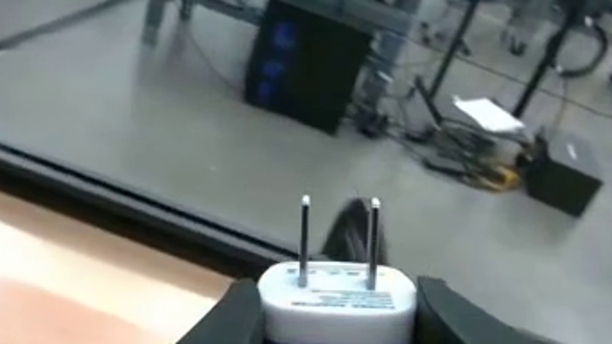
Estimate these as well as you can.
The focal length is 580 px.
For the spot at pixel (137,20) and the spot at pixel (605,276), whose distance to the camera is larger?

spot at pixel (137,20)

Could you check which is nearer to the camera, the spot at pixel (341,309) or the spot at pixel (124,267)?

spot at pixel (341,309)

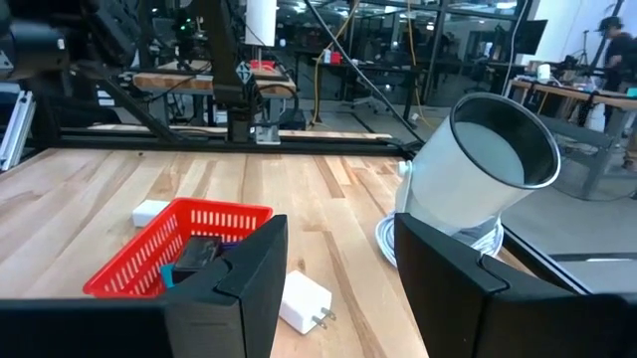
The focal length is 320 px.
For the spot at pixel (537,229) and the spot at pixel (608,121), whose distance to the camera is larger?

spot at pixel (608,121)

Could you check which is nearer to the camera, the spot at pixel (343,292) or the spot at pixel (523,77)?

spot at pixel (343,292)

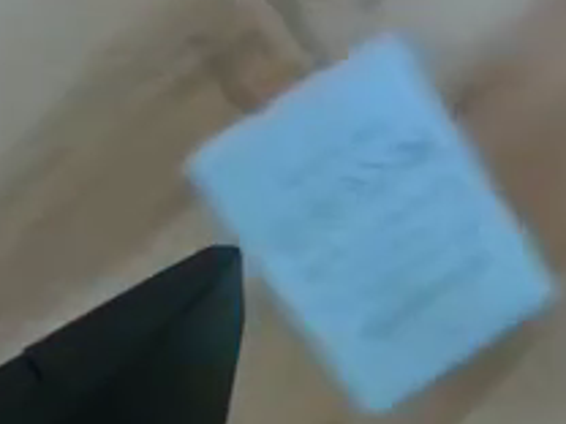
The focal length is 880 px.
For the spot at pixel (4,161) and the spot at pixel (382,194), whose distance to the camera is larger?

spot at pixel (4,161)

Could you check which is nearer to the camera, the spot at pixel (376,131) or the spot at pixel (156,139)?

spot at pixel (376,131)

